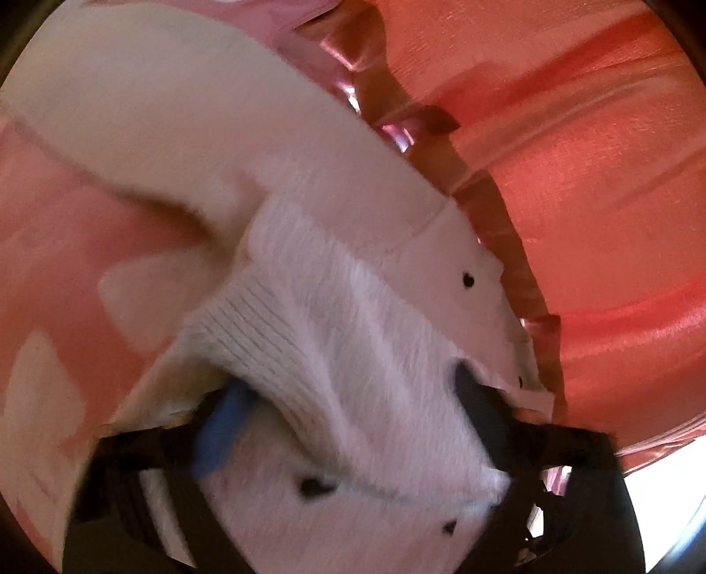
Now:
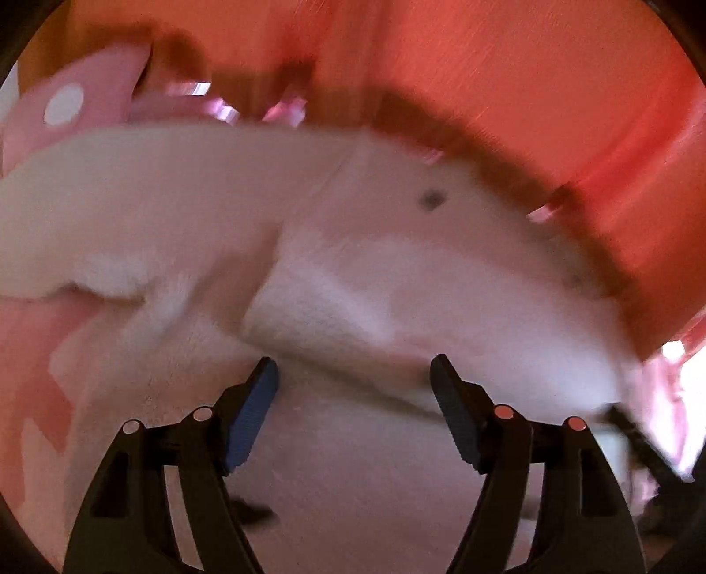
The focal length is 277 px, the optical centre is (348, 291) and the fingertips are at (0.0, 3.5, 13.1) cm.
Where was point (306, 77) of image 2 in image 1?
[437, 128]
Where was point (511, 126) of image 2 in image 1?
[546, 258]
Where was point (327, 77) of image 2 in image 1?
[456, 145]
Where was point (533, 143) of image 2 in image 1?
[550, 276]
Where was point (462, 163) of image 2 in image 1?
[495, 261]
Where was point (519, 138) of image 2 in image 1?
[544, 268]
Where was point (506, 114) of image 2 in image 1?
[549, 249]
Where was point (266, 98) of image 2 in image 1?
[397, 119]
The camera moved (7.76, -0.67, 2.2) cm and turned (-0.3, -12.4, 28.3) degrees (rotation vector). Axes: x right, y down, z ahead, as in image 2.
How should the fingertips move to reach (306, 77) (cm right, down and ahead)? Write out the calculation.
Same point in image 1: (437, 128)
Lens distortion: too large to triangulate
Depth by eye ≈ 16.2 cm
Right of the camera ≈ -3.3 cm
Down from the camera ≈ -16.2 cm
From the fingertips = (right, down, depth) - fingertips = (-3.3, -16.2, 16.2) - (0.0, 3.5, 13.1) = (-3.3, -19.7, 3.1) cm
Between the fingers? no
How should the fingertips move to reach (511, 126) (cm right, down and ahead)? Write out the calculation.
Same point in image 1: (546, 258)
Lens distortion: large, but it has little effect on this depth
Corrected for the turn = (546, 258) rotated by (0.3, 12.4, -28.3) degrees = (601, 126)
Shift in x = 601 - 511 = 90 px
Pixels from centre = 601 - 348 = 253 px
Depth = (focal length × move right - pixels from centre × move ahead) / shift = (277 × 7.76 - 253 × 2.2) / 90 = (2149.52 - 556.6) / 90 = 1592.92 / 90 = 17.7 cm
Right of the camera ≈ 14.1 cm
Down from the camera ≈ -14.3 cm
From the fingertips = (right, down, depth) - fingertips = (14.1, -14.3, 17.7) - (0.0, 3.5, 13.1) = (14.1, -17.8, 4.6) cm
Between the fingers? no
